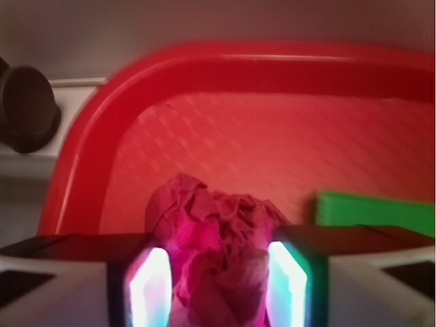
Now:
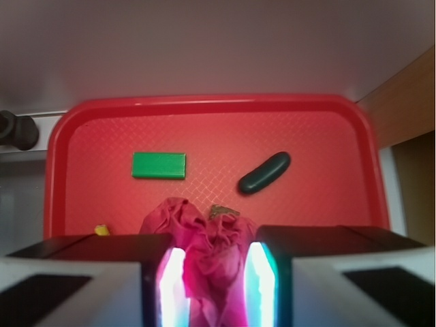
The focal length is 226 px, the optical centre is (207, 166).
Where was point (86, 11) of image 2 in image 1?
out of view
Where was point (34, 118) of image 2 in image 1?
[56, 90]
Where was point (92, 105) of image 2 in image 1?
[192, 53]
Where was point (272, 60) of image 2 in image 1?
out of view
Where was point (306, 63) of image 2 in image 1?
out of view
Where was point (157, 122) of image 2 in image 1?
[356, 112]
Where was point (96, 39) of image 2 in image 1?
out of view
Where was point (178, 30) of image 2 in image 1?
out of view
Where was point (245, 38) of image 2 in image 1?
out of view
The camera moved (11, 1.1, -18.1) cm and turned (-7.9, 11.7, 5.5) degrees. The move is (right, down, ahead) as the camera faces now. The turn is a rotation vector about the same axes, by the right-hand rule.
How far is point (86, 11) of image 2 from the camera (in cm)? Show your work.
In image 1: out of view, so can't triangulate
Depth by eye ≈ 16.8 cm
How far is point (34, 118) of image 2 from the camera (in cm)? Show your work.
In image 1: (56, 90)
Lens distortion: too large to triangulate
Depth by eye ≈ 28.3 cm
